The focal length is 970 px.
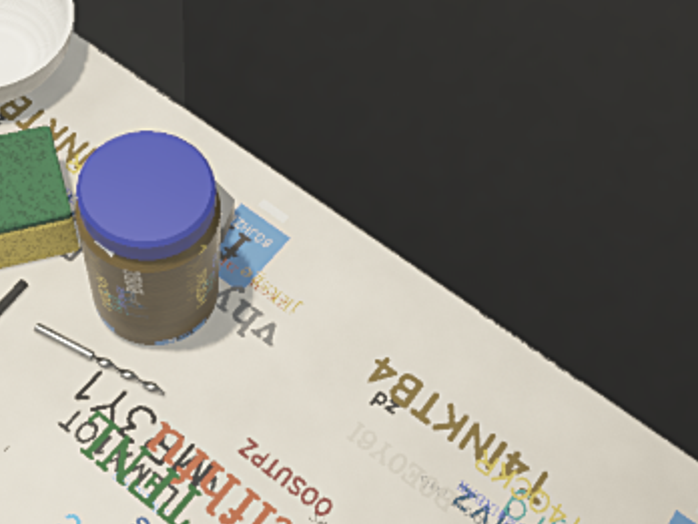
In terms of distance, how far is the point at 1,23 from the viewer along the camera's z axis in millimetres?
585

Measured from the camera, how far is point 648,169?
82.0 centimetres

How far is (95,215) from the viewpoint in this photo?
41.5 centimetres

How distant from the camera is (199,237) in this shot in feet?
1.412

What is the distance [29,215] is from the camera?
0.484 meters

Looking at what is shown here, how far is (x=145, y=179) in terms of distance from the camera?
0.427 meters

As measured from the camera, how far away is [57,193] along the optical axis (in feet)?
1.615

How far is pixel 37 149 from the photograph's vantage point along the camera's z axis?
50.3 centimetres
